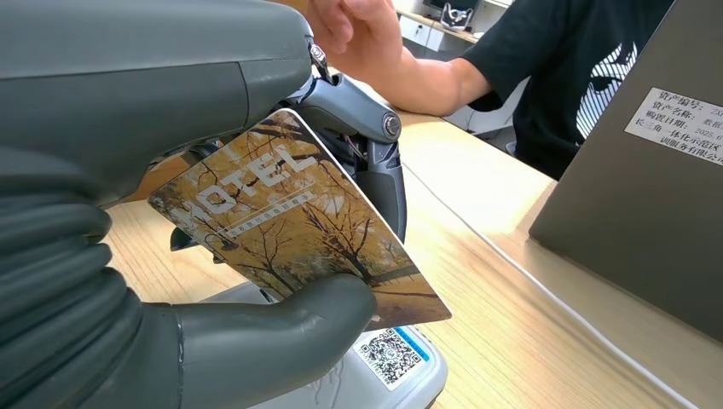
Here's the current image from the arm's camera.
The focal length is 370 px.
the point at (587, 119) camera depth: 678 mm
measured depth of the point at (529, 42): 644 mm
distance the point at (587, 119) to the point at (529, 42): 183 mm
